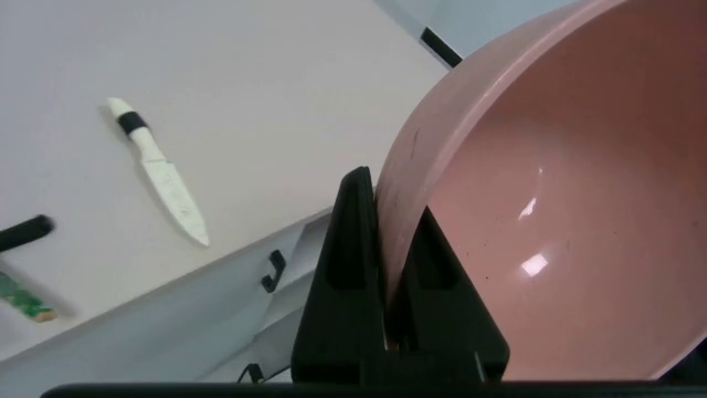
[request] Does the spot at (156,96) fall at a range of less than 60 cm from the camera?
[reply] Yes.
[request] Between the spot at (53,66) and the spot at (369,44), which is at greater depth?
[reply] The spot at (369,44).
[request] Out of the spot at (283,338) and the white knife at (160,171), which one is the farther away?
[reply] The spot at (283,338).
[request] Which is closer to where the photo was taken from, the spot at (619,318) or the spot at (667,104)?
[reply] The spot at (667,104).
